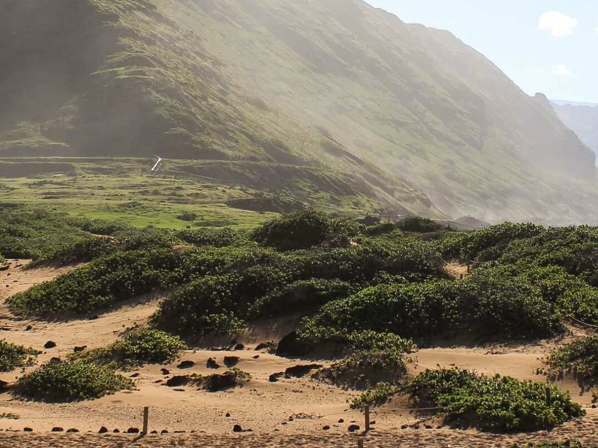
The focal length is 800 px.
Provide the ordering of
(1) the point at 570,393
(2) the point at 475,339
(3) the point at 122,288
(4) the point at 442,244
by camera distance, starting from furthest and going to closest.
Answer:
(4) the point at 442,244 > (3) the point at 122,288 > (2) the point at 475,339 > (1) the point at 570,393

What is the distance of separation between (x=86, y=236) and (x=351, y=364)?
23.9 meters

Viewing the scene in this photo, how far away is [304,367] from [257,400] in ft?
6.57

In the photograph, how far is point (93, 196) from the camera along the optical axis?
63.0m

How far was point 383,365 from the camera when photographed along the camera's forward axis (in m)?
16.8

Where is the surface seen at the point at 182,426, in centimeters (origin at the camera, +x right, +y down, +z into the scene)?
(-202, 347, 1368)

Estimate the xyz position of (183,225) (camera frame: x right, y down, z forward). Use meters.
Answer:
(-7.05, 0.09, 48.40)

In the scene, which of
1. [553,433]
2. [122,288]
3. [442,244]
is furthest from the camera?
[442,244]

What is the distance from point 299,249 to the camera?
1090 inches

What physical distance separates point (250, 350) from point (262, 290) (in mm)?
2831

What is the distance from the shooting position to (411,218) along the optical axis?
3764cm

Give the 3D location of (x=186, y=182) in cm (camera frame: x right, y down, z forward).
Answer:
(-1101, -401, 7705)

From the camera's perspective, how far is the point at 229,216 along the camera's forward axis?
57437 millimetres

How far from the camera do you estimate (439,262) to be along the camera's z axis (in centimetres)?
2471

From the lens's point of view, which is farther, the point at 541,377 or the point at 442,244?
the point at 442,244

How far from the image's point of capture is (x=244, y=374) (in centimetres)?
1691

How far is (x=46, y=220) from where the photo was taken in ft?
145

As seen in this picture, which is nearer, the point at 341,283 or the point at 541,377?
the point at 541,377

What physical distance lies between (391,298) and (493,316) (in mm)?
2380

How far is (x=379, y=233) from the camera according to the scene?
1387 inches

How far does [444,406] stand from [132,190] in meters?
57.4

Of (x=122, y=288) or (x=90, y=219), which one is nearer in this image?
(x=122, y=288)

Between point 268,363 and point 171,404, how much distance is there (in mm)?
3505
